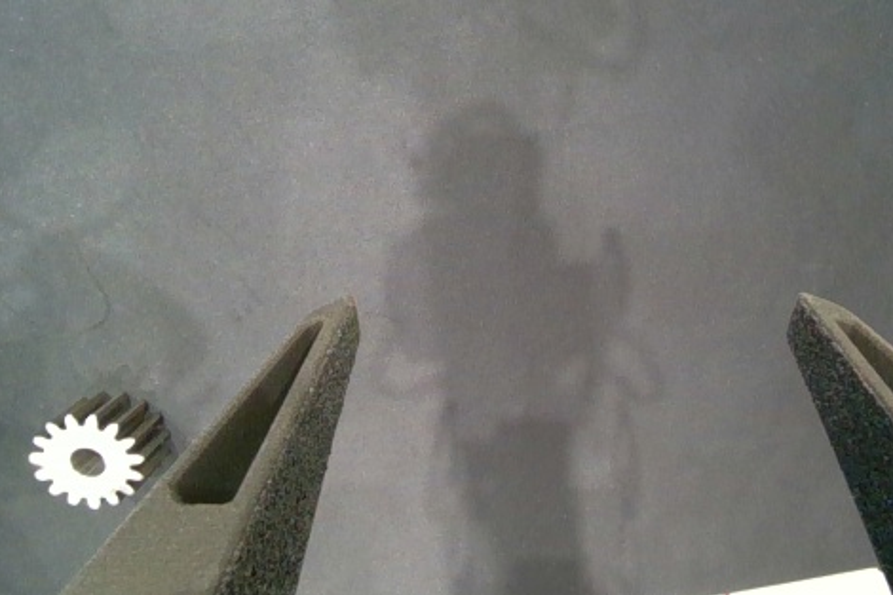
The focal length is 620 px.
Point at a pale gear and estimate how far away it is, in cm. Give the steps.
Pixel: (97, 487)
Edge pixels: (49, 423), (120, 495)
Apparent size = √((120 − 49)² + (495 − 423)²) = 101 px
True size ≈ 4.6 cm
Depth = focal length × true size ÷ apparent size = 620 × 4.6 ÷ 101 = 28.2 cm
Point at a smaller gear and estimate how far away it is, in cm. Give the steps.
Pixel: (101, 449)
Edge pixels: (64, 413), (137, 486)
Apparent size = √((137 − 64)² + (486 − 413)²) = 103 px
True size ≈ 4.8 cm
Depth = focal length × true size ÷ apparent size = 620 × 4.8 ÷ 103 = 28.9 cm
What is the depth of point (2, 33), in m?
0.26
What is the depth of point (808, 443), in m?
0.37
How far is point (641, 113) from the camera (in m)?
0.30
